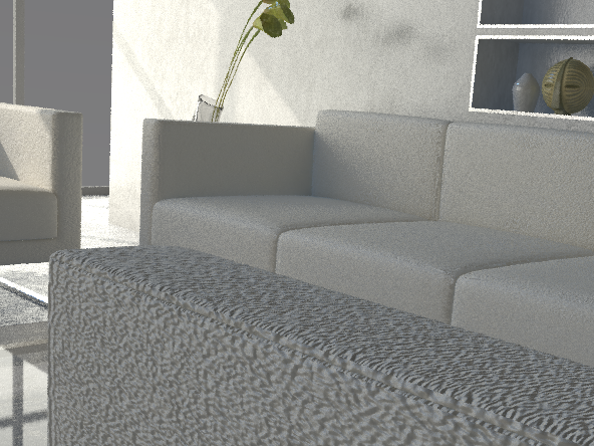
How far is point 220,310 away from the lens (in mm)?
385

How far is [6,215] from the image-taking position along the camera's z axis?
257 centimetres

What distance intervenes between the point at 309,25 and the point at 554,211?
1.40 metres

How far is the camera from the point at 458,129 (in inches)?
99.6

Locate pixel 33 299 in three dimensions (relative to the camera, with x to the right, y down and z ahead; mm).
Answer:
(-816, 241, 2832)

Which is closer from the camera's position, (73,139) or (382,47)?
(73,139)

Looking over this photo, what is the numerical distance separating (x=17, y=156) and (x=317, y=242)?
3.95ft

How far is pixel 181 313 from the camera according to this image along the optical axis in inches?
15.7

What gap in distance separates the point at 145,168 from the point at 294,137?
0.53 meters

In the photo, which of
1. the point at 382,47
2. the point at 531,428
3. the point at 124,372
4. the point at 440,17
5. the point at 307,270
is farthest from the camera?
the point at 382,47

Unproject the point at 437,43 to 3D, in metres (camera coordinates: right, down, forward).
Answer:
(0.45, -0.57, 2.88)

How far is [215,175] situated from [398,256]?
99 cm

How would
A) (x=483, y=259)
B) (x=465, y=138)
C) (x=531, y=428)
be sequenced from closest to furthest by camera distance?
1. (x=531, y=428)
2. (x=483, y=259)
3. (x=465, y=138)

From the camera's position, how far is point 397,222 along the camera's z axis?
2414 millimetres

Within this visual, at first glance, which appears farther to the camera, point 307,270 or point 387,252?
point 307,270

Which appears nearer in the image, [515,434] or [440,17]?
[515,434]

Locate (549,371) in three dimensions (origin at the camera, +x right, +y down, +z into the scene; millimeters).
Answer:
(92, 54, 317)

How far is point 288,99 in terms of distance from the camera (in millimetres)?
3447

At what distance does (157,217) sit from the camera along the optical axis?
2614 millimetres

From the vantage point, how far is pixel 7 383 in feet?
4.88

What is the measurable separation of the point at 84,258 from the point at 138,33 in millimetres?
3901

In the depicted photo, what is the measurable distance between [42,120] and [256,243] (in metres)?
0.85

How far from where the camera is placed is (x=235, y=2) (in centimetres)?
367
